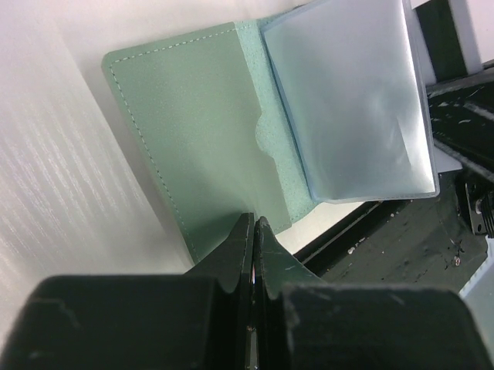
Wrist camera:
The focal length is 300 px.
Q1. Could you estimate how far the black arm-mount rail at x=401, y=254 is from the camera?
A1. That's 22.3 cm.

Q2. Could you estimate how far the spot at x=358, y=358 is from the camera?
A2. That's 2.9 cm.

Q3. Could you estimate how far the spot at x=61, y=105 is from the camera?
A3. That's 11.1 cm.

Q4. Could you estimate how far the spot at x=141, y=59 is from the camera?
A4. That's 11.6 cm.

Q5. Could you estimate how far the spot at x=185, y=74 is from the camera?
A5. That's 12.5 cm.

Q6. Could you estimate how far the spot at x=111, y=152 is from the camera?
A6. That's 12.1 cm.

